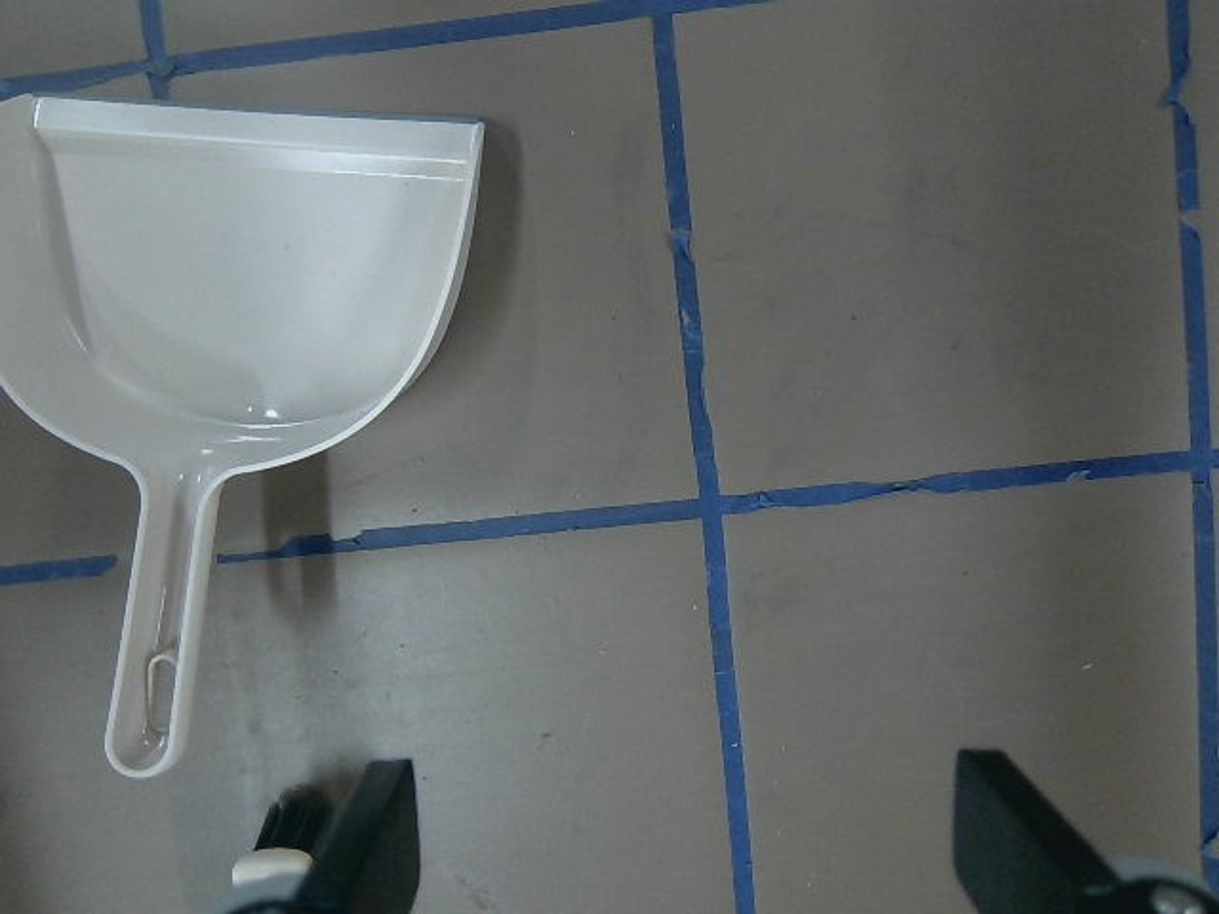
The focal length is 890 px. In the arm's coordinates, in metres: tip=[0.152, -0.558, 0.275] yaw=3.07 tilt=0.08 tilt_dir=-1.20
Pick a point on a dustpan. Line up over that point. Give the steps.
Dustpan: pixel (246, 265)
Spot straight below the gripper: (659, 551)
Offset right in the picture ≈ -0.197 m
Offset up in the picture ≈ 0.144 m
Picture right, in the arm's axes = (cos(yaw), sin(yaw)) = (cos(3.07), sin(3.07)) = (-0.997, 0.072)
Picture up, in the arm's axes = (-sin(yaw), cos(yaw)) = (-0.072, -0.997)
Move = offset right × picture right + offset up × picture up = -0.197 × (-0.997, 0.072) + 0.144 × (-0.072, -0.997) = (0.186, -0.158) m
New position = tip + move = (0.152, -0.558) + (0.186, -0.158) = (0.338, -0.716) m
Length of the move = √(0.186² + (-0.158)²) = 0.244 m
Lined up already (within 0.02 m)? 0.244 ≥ 0.02, so no
